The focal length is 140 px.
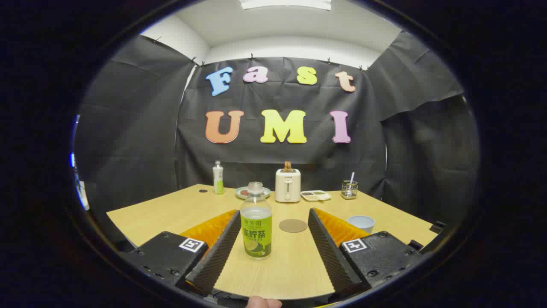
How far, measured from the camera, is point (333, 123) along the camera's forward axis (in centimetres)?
99.9

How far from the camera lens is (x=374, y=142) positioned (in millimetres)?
952

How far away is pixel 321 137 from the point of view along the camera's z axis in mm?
995

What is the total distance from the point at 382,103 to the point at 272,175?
119.4cm

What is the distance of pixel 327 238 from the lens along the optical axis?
82 millimetres

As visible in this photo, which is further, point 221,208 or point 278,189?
point 278,189

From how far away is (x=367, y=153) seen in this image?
3.176 ft

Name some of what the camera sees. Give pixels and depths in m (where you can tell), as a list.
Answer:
- divided tray [316,195]: 0.692 m
- clear bottle [257,224]
- pale blue cup [361,223]: 0.251 m
- plate [242,193]: 0.703 m
- small bottle [218,177]: 0.691 m
- wooden table [171,214]: 0.342 m

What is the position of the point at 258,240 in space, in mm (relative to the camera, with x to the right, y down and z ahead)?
(-34, 172, 203)

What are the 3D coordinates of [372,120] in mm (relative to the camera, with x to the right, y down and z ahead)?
(840, -364, 956)

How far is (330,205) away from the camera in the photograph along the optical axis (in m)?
0.562

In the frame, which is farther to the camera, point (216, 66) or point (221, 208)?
point (216, 66)

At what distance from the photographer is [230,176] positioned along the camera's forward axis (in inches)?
37.07

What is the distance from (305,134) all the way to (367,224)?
85.6 centimetres

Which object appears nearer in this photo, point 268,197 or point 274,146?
point 268,197

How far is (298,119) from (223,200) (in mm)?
824

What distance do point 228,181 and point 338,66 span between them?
5.324 feet

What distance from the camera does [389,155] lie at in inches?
33.92
